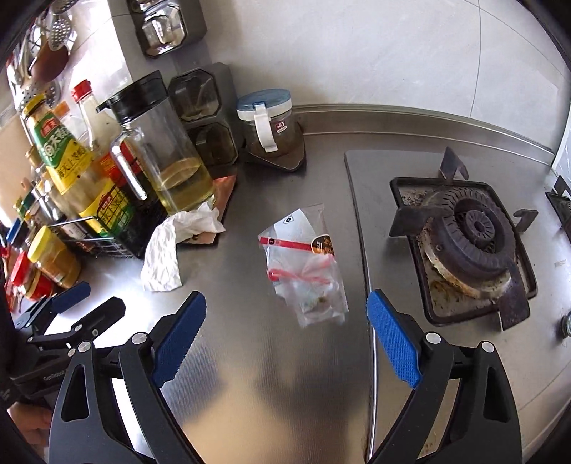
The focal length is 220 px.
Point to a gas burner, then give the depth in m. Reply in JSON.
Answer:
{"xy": [471, 236], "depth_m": 0.173}

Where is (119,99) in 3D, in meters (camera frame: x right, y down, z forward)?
(-0.165, -0.135, 0.139)

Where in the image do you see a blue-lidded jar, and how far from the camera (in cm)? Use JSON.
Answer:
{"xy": [266, 121], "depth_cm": 25.4}

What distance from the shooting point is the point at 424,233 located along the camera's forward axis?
0.20m

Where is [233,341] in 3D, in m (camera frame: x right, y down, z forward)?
(-0.048, 0.098, 0.181)

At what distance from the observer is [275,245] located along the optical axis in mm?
184

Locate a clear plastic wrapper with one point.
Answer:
(307, 271)

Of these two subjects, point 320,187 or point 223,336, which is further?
point 320,187

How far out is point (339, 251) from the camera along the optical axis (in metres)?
0.22

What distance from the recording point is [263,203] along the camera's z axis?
284 mm

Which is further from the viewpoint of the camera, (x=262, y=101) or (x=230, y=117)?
(x=230, y=117)

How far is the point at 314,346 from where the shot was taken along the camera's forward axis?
0.556 feet

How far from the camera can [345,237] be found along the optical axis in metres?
0.23

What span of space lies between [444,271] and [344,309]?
111 mm

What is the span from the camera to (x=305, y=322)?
0.602 ft

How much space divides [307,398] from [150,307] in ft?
0.64

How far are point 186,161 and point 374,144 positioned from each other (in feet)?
0.99

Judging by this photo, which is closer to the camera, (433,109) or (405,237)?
(405,237)

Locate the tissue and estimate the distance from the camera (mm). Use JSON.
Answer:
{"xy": [168, 250], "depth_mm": 224}

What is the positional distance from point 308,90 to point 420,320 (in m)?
0.39

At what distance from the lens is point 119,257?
0.880 feet
